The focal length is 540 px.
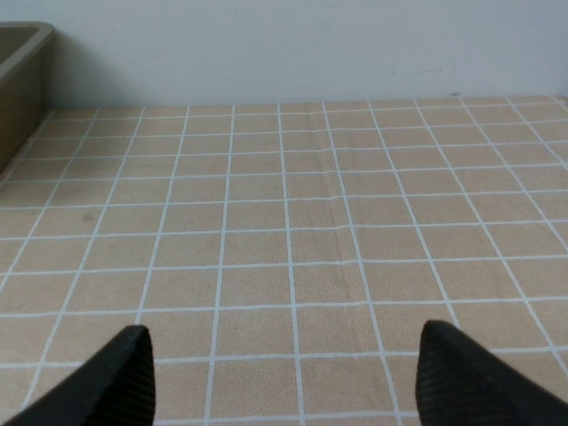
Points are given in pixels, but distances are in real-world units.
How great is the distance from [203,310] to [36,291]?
0.369 feet

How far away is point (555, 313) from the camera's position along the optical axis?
328 millimetres

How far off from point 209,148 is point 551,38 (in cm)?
36.0

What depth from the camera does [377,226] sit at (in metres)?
0.399

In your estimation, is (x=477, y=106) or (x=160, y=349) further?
(x=477, y=106)

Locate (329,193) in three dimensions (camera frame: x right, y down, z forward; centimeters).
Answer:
(3.7, -1.6, 43.8)

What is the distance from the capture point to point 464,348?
0.329 feet

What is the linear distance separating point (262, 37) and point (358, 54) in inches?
3.91

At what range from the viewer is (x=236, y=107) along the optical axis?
57.2cm

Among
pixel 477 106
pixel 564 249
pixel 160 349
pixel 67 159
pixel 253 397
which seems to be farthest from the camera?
pixel 477 106

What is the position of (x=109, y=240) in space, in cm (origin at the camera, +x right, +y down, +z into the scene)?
(-12.8, 2.0, 38.9)

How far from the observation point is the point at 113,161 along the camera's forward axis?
0.481 meters

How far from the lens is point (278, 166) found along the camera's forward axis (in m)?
0.473

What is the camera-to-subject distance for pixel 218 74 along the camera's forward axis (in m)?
0.562

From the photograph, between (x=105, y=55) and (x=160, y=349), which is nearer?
(x=160, y=349)

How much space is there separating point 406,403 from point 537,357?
8.3 centimetres

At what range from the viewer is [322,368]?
295 millimetres

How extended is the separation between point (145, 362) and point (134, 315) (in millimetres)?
230

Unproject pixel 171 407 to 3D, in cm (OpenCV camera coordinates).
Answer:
(-5.8, 10.1, 27.4)

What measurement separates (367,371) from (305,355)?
0.035 m

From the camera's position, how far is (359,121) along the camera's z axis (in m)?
0.541

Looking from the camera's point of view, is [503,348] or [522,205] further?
[522,205]

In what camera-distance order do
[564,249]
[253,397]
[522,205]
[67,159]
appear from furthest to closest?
[67,159] > [522,205] > [564,249] > [253,397]
